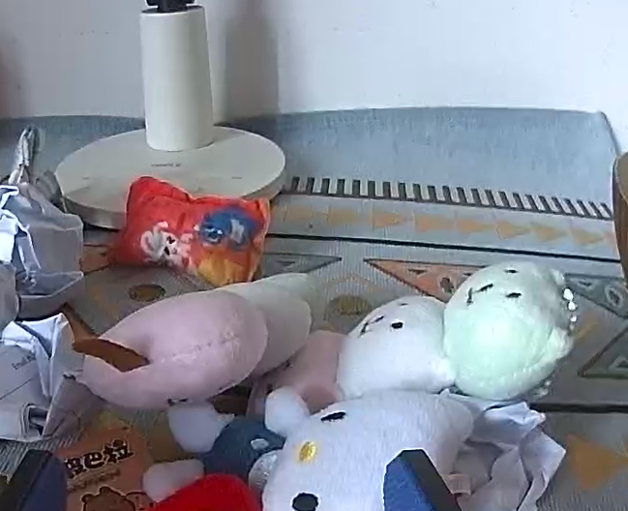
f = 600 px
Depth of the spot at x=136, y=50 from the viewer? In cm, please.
about 45.2 cm
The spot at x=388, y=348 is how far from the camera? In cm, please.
about 17.7 cm
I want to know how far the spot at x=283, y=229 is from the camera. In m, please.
about 0.346 m
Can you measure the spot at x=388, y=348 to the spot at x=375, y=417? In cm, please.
about 3.4 cm
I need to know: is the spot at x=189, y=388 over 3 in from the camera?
yes
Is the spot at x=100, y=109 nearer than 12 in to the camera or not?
no
